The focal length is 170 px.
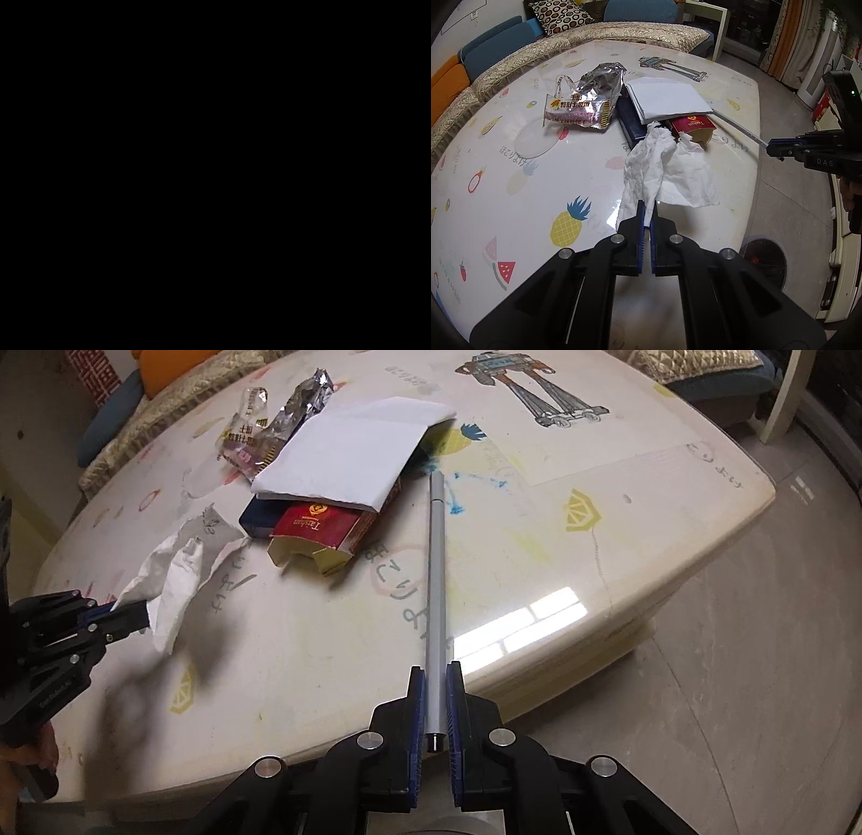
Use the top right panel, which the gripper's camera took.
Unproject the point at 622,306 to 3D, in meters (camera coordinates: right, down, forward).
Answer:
(-0.023, 0.125, 0.111)

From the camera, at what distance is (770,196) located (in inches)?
26.24

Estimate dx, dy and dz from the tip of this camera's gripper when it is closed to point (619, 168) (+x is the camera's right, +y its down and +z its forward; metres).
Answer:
(-0.033, -0.034, 0.061)

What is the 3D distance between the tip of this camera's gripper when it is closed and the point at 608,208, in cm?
5.3

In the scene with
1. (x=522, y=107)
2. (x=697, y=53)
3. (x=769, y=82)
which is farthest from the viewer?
(x=769, y=82)

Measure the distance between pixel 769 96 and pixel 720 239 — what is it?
1.90 metres

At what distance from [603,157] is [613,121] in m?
0.07

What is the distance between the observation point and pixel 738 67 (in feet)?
5.57

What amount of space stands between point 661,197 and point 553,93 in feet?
1.06

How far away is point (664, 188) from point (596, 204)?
0.08m

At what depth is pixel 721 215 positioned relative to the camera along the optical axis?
6.48 inches

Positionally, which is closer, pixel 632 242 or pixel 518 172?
pixel 632 242

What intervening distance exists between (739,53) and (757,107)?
3.10 meters

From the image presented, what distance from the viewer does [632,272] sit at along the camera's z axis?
0.07 m

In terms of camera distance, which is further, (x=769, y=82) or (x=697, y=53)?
(x=769, y=82)

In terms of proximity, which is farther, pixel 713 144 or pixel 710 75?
pixel 710 75

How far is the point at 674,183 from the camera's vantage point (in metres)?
0.13

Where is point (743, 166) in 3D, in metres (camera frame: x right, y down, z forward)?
(0.132, -0.001, 0.203)

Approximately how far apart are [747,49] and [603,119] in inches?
158.82

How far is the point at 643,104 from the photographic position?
0.20m

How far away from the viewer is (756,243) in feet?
1.16

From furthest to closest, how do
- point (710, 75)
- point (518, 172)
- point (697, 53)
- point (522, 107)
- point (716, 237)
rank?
point (697, 53), point (710, 75), point (522, 107), point (518, 172), point (716, 237)

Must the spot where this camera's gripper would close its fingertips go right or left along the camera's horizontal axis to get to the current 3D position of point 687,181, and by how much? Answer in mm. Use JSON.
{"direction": "right", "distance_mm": 31}

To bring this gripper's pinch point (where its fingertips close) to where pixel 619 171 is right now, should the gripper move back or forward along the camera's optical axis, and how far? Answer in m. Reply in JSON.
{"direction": "forward", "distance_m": 0.059}

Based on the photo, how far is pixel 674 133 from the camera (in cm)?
19.8

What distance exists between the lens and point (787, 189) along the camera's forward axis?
69.4 centimetres

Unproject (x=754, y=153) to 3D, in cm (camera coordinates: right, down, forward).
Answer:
(16.5, -2.1, 21.9)
